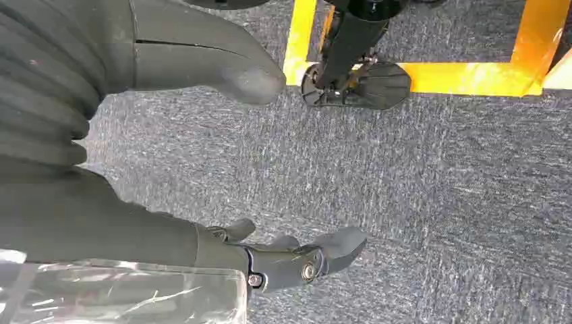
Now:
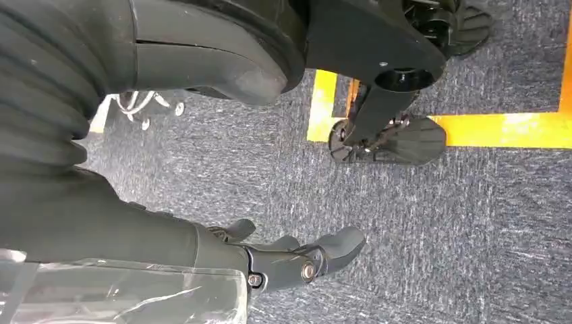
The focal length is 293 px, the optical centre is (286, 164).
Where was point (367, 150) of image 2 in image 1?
[337, 93]
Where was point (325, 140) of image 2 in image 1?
[298, 84]
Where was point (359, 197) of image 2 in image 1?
[327, 139]
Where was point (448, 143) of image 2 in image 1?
[412, 89]
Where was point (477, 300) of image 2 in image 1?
[422, 229]
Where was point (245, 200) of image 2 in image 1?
[219, 143]
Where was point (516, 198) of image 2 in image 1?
[464, 141]
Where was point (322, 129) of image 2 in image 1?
[296, 73]
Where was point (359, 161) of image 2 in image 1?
[329, 105]
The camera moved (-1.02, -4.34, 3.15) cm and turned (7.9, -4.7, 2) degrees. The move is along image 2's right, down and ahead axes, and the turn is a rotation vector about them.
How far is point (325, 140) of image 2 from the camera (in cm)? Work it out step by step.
Match in image 1: (298, 84)
Lens distortion: small
Corrected for the turn = (298, 84) rotated by (-7.9, 4.7, -2) degrees = (320, 125)
Parallax in y = 125 - 140 = -15 px
Pixels from centre = 125 - 164 = -39 px
Depth = (focal length · move down - pixels from centre · move ahead) / parallax = (293 · (-4.34) - (-39) · 3.15) / (-15) = (-1271.62 - (-122.85)) / (-15) = -1148.77 / (-15) = 76.6 cm
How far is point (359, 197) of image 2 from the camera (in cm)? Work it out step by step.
Match in image 1: (327, 139)
Lens distortion: small
Corrected for the turn = (327, 139) rotated by (-7.9, 4.7, -2) degrees = (352, 178)
Parallax in y = 178 - 197 = -19 px
Pixels from centre = 178 - 164 = 14 px
Depth = (focal length · move down - pixels from centre · move ahead) / parallax = (293 · (-4.34) - 14 · 3.15) / (-19) = (-1271.62 - 44.1) / (-19) = -1315.72 / (-19) = 69.2 cm
